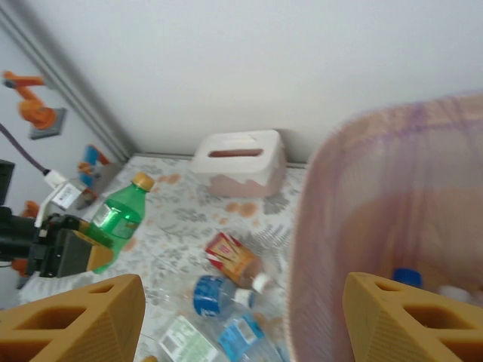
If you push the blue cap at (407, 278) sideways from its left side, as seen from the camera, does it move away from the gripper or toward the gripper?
away from the gripper
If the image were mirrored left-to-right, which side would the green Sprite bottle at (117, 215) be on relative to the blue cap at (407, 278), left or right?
right
